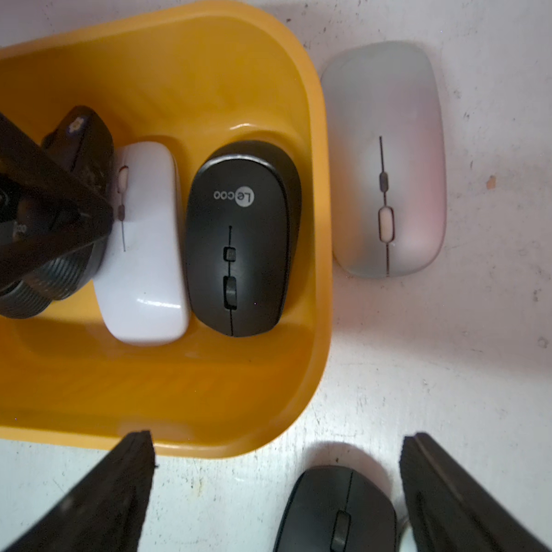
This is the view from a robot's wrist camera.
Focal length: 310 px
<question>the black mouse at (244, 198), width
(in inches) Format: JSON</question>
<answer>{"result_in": 2}</answer>
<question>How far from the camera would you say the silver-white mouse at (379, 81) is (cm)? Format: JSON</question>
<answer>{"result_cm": 16}</answer>
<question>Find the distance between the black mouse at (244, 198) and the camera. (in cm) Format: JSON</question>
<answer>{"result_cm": 15}</answer>
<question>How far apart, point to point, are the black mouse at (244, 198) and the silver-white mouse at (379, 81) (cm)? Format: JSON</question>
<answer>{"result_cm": 9}</answer>
